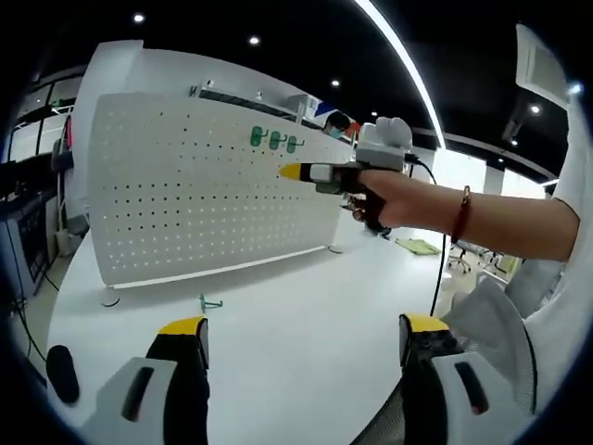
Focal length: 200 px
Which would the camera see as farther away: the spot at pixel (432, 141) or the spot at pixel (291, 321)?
spot at pixel (432, 141)
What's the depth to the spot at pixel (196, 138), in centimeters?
30.0
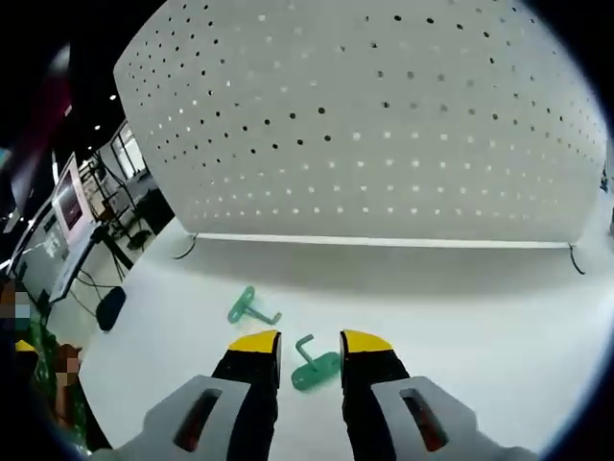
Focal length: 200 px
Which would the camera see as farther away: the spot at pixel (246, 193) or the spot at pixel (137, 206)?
spot at pixel (137, 206)
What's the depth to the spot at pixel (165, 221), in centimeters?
201.1
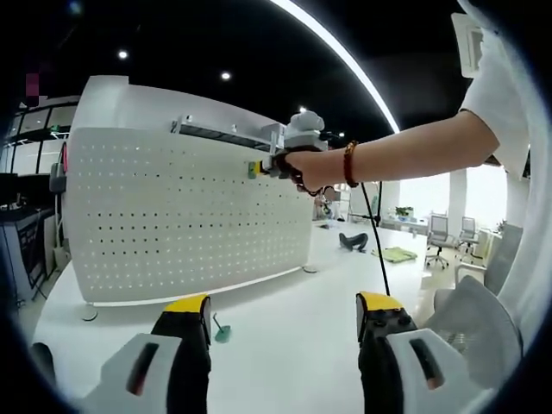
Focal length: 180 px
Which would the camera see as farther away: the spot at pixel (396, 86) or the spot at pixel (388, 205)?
spot at pixel (388, 205)
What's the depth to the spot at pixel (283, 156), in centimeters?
33.2
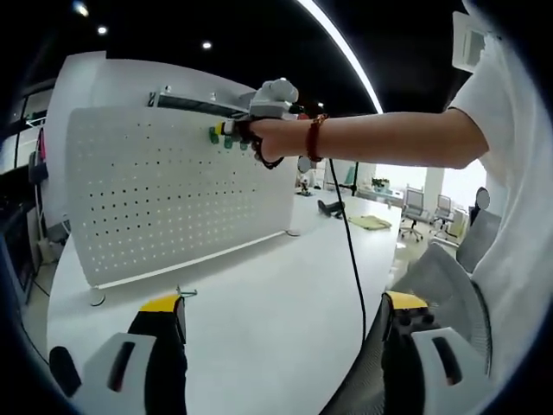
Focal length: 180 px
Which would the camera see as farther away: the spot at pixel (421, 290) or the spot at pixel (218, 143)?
spot at pixel (218, 143)
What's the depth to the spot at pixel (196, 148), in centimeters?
36.6
